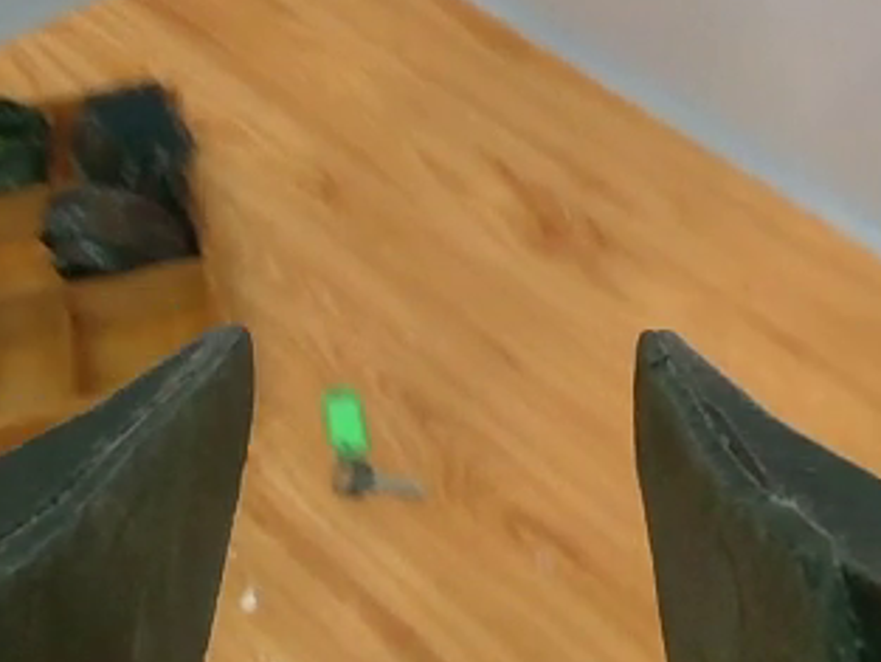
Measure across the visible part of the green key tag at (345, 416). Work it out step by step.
True size ≈ 4.4 cm
Opposite edges: (342, 391), (352, 461)
Apparent size = √((352 - 342)² + (461 - 391)²) = 71 px
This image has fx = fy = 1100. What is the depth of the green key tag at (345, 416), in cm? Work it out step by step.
Depth = focal length · true size / apparent size = 1100 · 4.4 / 71 = 68.2 cm
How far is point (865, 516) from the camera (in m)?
0.083
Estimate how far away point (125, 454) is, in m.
0.097
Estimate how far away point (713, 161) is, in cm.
84.0
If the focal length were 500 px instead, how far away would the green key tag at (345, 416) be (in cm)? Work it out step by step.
Depth = focal length · true size / apparent size = 500 · 4.4 / 71 = 31.0 cm
